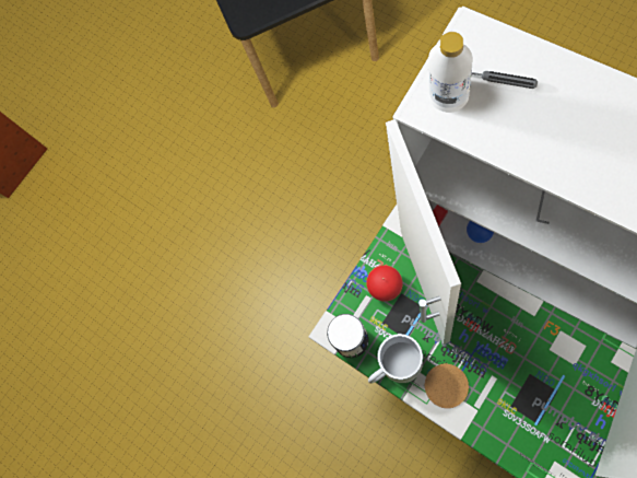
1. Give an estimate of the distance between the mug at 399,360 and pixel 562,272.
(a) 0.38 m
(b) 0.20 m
a
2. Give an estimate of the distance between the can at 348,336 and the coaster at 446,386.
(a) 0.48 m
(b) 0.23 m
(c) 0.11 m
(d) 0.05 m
b
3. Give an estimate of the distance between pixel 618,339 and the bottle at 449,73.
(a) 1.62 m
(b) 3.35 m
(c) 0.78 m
c
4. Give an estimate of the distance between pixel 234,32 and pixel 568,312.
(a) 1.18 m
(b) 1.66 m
a
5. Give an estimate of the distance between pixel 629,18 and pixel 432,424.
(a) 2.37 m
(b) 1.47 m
b
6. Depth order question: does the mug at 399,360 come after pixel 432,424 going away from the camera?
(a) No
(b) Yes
a
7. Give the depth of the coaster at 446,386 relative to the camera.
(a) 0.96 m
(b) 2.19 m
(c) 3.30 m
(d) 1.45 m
d
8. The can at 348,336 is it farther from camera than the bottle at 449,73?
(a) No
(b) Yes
b
